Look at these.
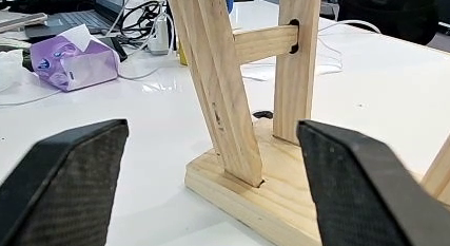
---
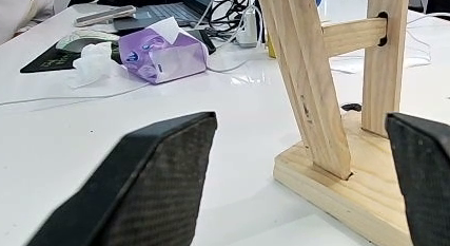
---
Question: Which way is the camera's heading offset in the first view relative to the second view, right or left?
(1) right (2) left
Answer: (1)

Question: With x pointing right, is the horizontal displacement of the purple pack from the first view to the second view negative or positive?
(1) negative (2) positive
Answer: (2)

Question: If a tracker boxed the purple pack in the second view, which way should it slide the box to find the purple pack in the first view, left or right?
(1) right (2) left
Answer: (2)

